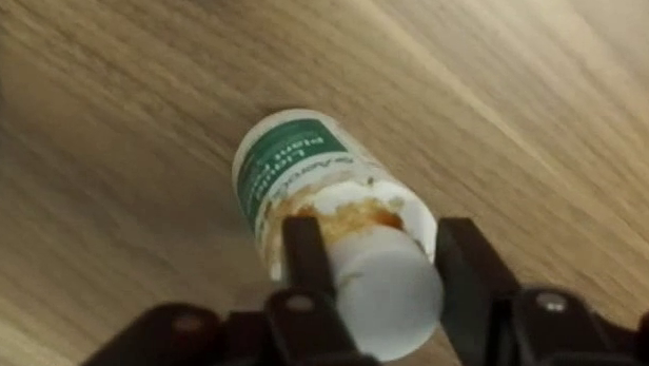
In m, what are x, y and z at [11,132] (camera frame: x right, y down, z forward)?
(-0.097, -0.016, 0.231)

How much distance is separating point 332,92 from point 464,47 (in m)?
0.04

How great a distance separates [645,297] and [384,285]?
0.17 m

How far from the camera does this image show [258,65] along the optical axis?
0.24m

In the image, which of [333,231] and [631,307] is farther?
[631,307]

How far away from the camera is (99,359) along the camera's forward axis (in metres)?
0.11

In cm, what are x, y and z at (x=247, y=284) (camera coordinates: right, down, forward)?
(-2.7, 3.5, 26.5)

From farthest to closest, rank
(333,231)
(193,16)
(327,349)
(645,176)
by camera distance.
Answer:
(645,176) > (193,16) > (333,231) > (327,349)

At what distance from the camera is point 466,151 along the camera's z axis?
26.5 centimetres

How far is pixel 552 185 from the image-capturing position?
27.5cm

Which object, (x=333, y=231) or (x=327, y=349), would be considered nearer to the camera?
(x=327, y=349)

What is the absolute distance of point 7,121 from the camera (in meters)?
0.23

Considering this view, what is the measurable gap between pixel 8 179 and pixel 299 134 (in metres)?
0.10

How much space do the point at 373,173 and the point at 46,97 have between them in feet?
0.36

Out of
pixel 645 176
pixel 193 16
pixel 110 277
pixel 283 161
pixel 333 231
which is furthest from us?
pixel 645 176

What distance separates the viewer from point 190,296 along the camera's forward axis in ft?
0.86

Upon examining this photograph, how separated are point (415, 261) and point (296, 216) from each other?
0.086 ft

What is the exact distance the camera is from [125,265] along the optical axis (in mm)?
253

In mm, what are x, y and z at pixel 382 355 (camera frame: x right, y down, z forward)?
(12, 36, 163)

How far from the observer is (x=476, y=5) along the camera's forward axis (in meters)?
0.25

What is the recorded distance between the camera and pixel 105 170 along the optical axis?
9.51 inches

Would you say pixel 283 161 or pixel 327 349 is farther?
pixel 283 161

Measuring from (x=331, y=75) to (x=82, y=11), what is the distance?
0.08 meters
